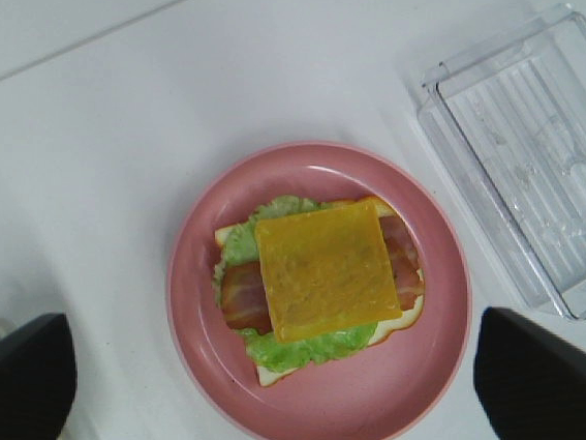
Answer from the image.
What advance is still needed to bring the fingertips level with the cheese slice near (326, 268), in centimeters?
Approximately 20.0 cm.
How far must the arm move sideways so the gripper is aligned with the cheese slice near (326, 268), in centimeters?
About 3.7 cm to the right, I think.
